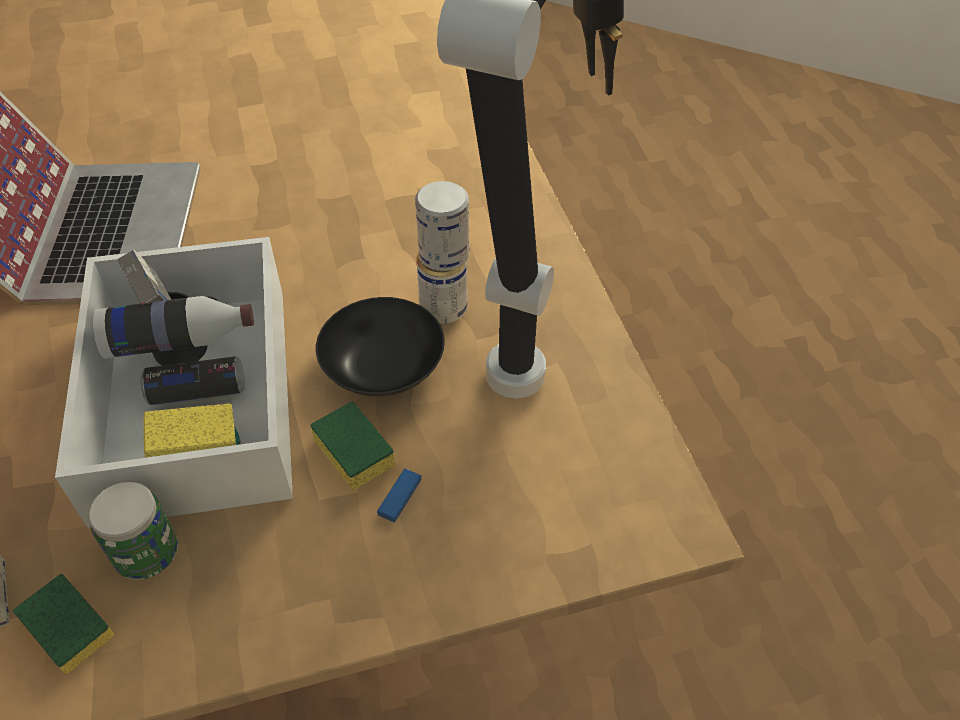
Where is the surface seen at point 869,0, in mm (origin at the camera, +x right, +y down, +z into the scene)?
(1249, -1153, 2933)

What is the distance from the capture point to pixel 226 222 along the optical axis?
1.550 meters

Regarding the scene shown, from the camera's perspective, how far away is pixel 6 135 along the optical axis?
58.79 inches

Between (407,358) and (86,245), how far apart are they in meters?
0.584

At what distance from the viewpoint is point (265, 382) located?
1322mm

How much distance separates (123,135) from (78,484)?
0.852 meters

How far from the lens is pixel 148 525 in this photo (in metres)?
1.066

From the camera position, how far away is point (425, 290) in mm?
1351

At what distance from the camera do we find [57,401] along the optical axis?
1.303m

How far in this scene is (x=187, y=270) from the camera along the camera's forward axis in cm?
135.8

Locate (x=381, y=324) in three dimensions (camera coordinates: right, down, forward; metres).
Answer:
(-0.148, -0.053, 1.378)

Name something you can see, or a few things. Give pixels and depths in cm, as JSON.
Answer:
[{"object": "can", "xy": [443, 292], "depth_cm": 134.2}, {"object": "bowl", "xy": [380, 346], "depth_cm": 136.5}]

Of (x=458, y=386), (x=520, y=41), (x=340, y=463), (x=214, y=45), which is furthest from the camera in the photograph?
(x=214, y=45)

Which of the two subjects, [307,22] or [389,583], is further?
[307,22]

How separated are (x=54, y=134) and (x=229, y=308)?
2.416 feet

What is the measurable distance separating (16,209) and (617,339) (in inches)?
38.40

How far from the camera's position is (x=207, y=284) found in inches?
54.55

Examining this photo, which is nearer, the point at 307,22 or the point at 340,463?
the point at 340,463
